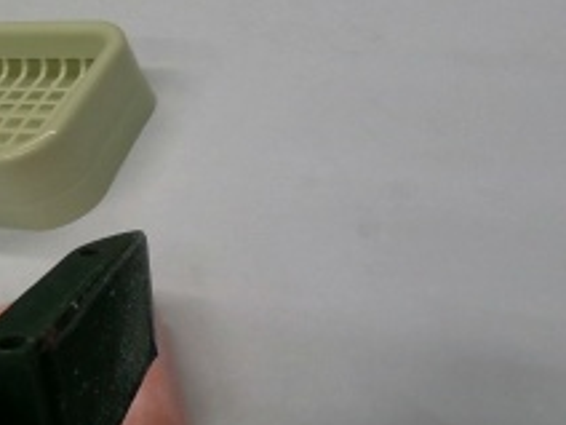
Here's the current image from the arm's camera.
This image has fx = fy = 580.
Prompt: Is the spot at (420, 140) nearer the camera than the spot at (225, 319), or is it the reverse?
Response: the spot at (225, 319)

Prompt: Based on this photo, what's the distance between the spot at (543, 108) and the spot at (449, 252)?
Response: 0.077 m

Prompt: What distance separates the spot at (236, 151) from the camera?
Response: 0.227 m

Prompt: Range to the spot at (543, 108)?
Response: 0.212 m

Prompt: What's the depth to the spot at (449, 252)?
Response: 0.177 m

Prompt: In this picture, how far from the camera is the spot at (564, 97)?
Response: 0.214 m

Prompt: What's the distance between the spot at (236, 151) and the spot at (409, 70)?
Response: 0.080 m

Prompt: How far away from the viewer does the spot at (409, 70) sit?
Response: 0.240 m

